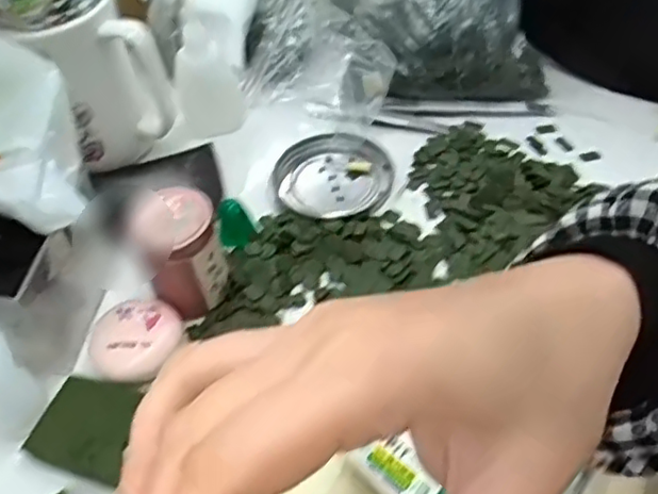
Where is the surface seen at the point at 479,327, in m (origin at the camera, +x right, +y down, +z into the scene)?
(0.035, 0.019, 0.152)

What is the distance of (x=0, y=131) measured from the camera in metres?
0.31

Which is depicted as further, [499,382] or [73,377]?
[73,377]

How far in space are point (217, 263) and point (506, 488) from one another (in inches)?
9.20

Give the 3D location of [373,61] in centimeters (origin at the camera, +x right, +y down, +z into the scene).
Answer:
(2.9, -12.2, 43.3)

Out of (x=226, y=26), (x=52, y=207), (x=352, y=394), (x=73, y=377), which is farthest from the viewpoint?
(x=226, y=26)

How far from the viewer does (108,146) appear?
1.449ft

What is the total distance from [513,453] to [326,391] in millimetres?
48

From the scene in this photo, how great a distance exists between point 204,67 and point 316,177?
0.353ft

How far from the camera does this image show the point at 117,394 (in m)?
0.34

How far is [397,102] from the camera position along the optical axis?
47.8 cm

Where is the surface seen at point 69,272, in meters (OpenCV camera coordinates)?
(-0.157, 0.015, 0.399)

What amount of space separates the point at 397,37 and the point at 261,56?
0.354 feet

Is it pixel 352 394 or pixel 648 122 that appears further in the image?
pixel 648 122

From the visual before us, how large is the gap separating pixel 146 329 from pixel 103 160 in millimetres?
156

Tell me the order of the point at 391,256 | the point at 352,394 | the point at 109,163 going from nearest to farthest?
the point at 352,394 < the point at 391,256 < the point at 109,163

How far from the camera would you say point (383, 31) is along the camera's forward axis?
1.542 feet

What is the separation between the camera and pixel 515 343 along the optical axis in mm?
154

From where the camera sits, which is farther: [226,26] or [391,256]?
[226,26]

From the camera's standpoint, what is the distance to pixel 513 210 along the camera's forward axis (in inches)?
15.95

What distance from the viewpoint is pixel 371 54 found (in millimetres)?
434

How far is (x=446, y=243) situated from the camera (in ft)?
1.32

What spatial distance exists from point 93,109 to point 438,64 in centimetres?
23.6
